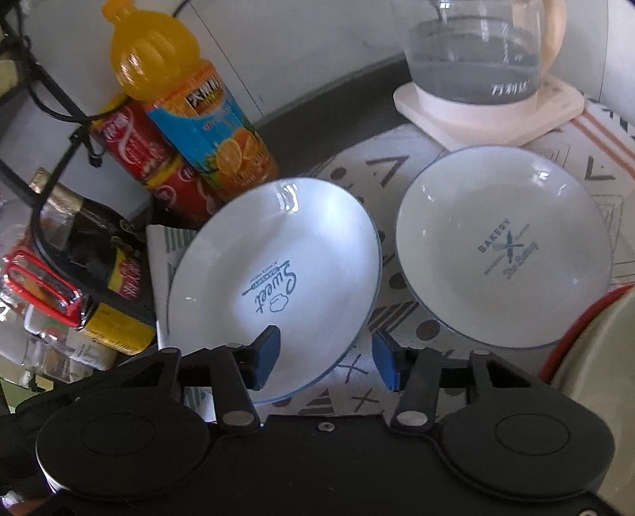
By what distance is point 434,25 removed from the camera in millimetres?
178

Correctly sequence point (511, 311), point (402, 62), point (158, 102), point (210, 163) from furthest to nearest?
point (402, 62) > point (210, 163) > point (158, 102) > point (511, 311)

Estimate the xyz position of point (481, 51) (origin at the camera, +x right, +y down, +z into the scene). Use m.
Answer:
(0.130, -0.178, 0.175)

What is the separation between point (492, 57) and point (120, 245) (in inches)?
16.07

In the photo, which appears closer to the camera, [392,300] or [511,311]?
[511,311]

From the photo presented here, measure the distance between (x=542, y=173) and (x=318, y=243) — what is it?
21.8 centimetres

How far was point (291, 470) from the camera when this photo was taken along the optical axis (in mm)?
43

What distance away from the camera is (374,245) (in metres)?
0.212

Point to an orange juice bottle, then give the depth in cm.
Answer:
(191, 99), 22.2 cm

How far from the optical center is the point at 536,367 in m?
0.160

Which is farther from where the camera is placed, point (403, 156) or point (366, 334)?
point (403, 156)

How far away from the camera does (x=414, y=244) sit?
216 millimetres

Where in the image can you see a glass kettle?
(476, 52)

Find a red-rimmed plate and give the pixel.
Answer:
[595, 357]

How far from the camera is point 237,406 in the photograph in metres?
0.060

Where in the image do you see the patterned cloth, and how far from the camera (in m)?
(397, 167), 0.287 m

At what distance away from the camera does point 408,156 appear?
0.289m

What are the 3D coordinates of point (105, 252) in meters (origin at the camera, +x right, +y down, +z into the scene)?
(-0.217, -0.010, 0.232)

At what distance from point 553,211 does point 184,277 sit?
357mm

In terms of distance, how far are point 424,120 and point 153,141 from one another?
29.9cm

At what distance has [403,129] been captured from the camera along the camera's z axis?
31.3 centimetres
